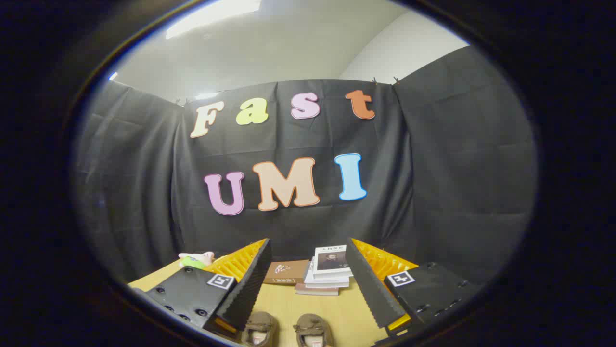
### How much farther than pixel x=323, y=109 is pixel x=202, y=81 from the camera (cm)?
55.3

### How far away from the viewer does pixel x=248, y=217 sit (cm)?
94.6

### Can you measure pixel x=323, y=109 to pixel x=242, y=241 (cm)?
121.4

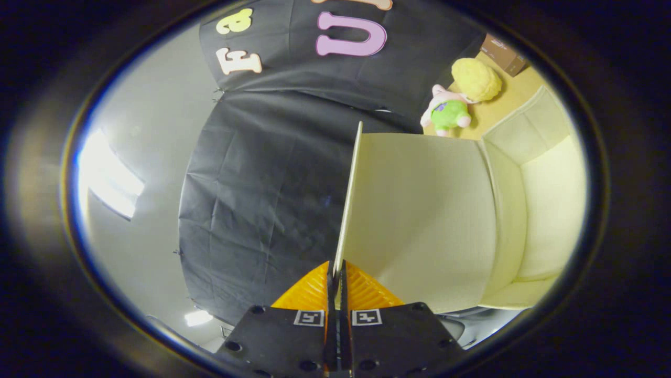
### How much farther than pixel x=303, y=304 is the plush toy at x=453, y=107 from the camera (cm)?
28.1

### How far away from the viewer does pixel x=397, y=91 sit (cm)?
69.0

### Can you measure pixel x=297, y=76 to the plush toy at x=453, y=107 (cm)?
81.5

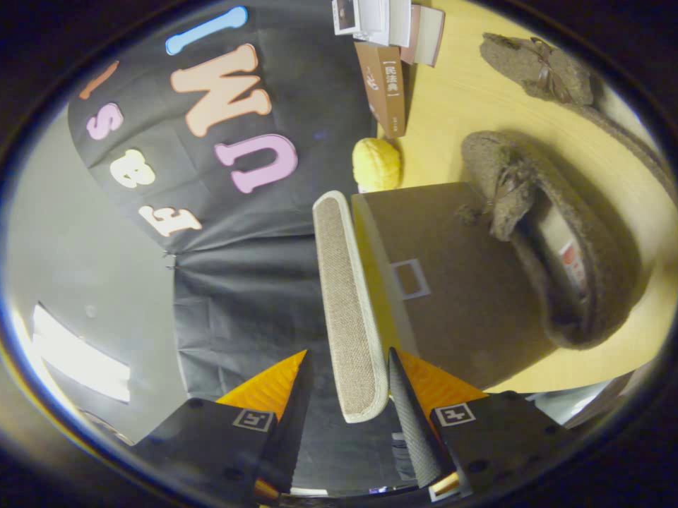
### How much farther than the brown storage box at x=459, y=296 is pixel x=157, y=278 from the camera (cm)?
99.4

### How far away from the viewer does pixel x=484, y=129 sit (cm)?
20.5

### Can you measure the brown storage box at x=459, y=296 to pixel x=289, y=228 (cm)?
112.2

